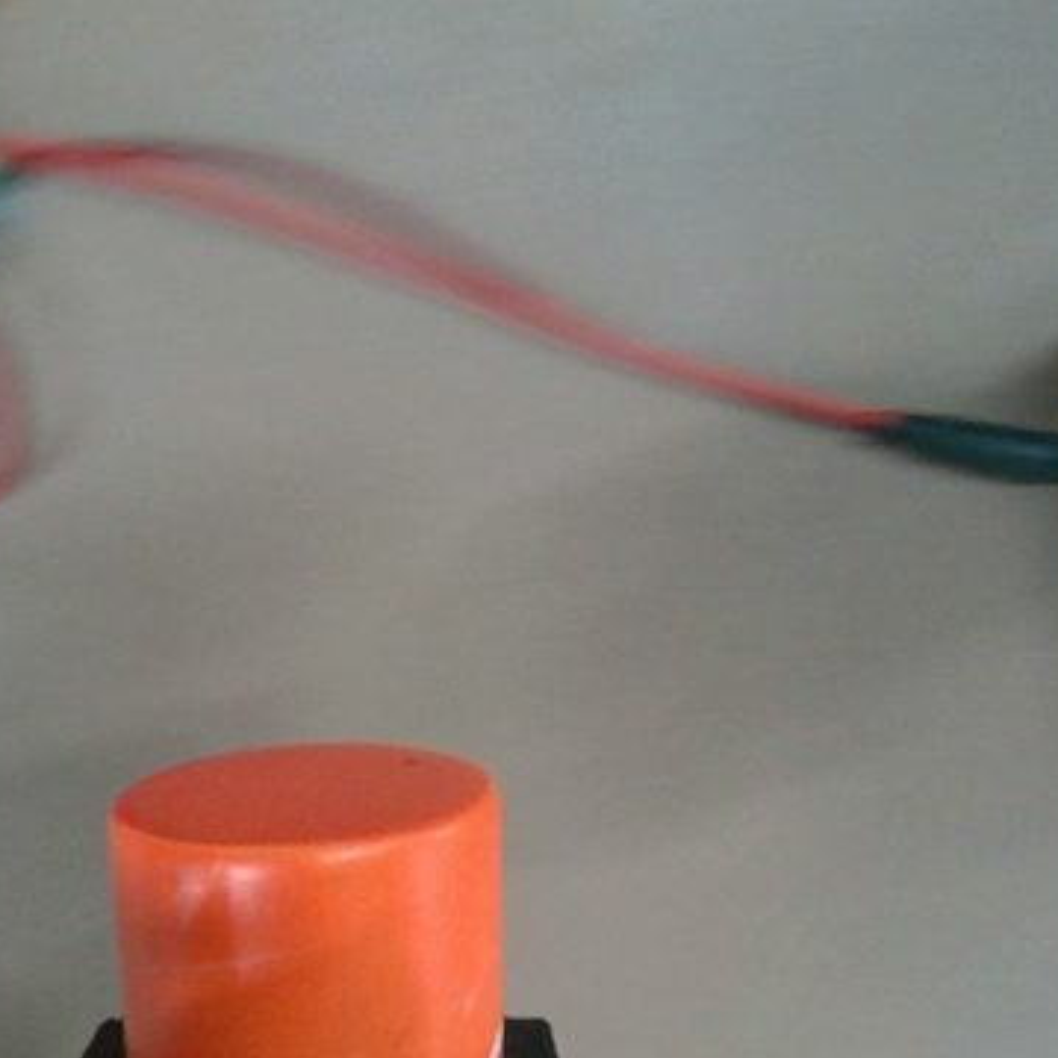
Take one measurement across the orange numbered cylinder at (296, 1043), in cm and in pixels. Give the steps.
Physical size ≈ 4.3 cm
Edge pixels: (128, 1043), (499, 1043)
Apparent size = 499 − 128 = 371 px
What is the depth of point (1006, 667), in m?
0.270
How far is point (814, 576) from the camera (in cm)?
25.8
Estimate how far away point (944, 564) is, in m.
0.260
